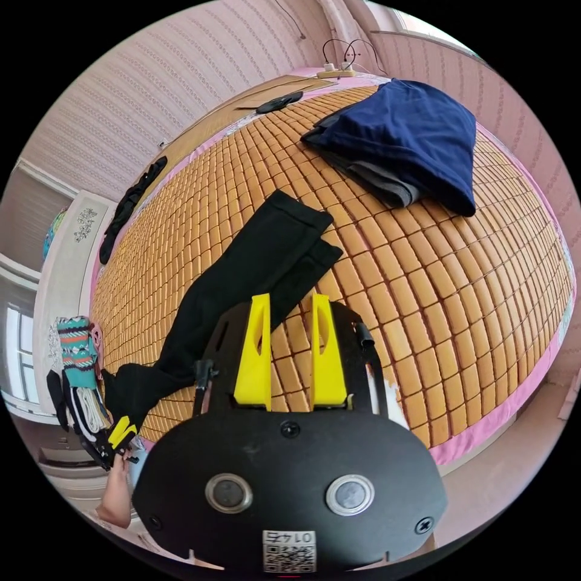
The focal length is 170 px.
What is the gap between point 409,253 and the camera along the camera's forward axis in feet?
0.450

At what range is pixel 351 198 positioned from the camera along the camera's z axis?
0.171 meters

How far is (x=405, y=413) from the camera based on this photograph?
109 mm

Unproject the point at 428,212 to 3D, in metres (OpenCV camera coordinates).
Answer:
(0.147, -0.088, 0.134)

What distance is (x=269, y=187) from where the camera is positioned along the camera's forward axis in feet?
0.720

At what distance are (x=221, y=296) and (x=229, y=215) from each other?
132 millimetres

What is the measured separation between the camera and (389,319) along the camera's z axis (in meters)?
0.133

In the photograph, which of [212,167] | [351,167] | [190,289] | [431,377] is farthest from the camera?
[212,167]

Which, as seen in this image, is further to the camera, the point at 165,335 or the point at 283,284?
the point at 165,335

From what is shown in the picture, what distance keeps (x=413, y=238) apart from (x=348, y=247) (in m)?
0.069

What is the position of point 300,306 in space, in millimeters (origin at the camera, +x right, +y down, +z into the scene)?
(8, 11, 163)

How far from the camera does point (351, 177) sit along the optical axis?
0.175 metres

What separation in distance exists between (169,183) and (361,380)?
684mm

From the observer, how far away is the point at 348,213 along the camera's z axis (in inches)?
6.62

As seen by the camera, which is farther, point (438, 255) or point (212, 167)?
point (212, 167)

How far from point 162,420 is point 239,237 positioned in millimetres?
352

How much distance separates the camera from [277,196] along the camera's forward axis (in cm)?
20.1

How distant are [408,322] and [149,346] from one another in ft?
1.343

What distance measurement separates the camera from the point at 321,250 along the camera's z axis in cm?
16.5

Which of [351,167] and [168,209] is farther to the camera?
[168,209]

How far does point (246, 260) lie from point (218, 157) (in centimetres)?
35.0

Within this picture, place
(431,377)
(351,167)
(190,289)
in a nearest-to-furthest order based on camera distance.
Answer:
(431,377), (351,167), (190,289)

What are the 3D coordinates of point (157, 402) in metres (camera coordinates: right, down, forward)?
(-0.248, 0.197, 0.215)
